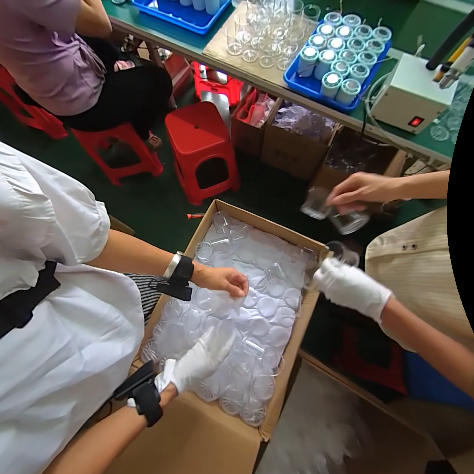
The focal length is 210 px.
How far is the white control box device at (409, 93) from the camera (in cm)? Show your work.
Opposite edges: (425, 59), (381, 122)
True size: about 22.4 cm
Size in the image = sqrt((425 - 381)^2 + (122 - 59)^2) = 77 px
Distance = focal length * true size / size in the image = 210 * 22.4 / 77 = 61.1 cm
